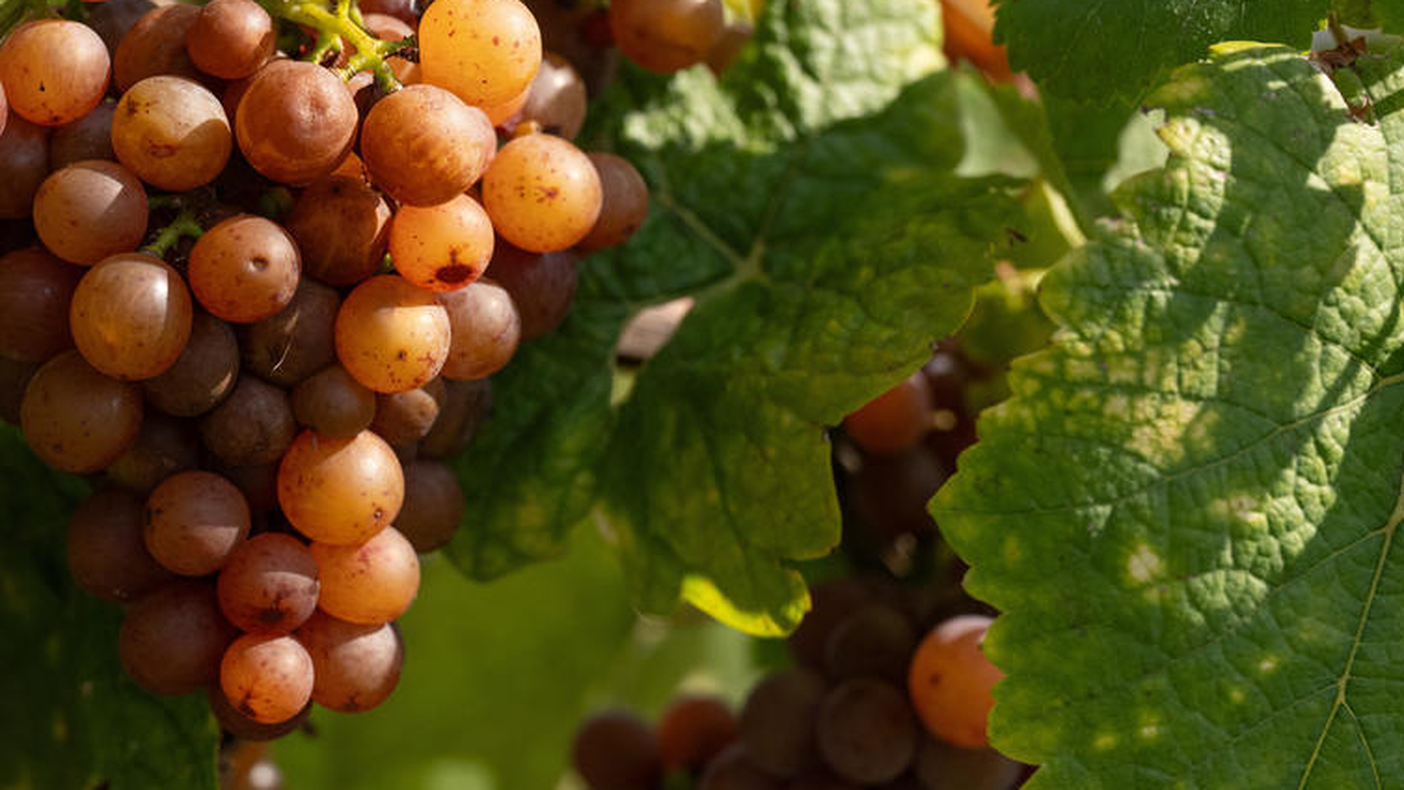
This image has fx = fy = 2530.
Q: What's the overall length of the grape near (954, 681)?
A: approximately 1.8 centimetres
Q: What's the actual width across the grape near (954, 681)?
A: approximately 1.3 centimetres
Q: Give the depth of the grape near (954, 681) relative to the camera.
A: approximately 35.3 centimetres
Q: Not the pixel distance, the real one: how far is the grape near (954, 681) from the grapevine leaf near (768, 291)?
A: approximately 6.0 centimetres
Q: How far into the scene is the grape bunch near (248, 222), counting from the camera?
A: approximately 28.7 centimetres
